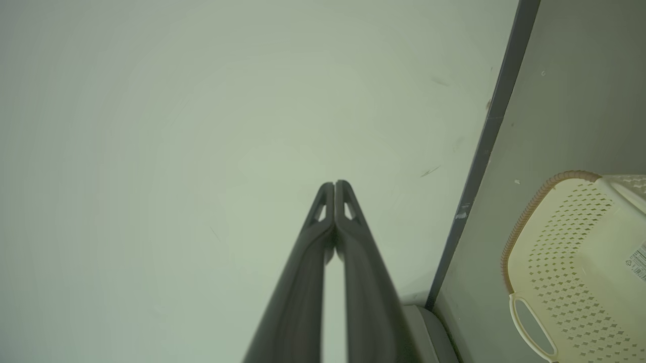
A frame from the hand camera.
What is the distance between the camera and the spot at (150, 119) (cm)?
47.1 cm
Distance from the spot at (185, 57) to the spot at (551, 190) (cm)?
62.1 cm
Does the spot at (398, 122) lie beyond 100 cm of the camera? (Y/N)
N
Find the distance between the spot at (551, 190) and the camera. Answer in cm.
35.3 cm
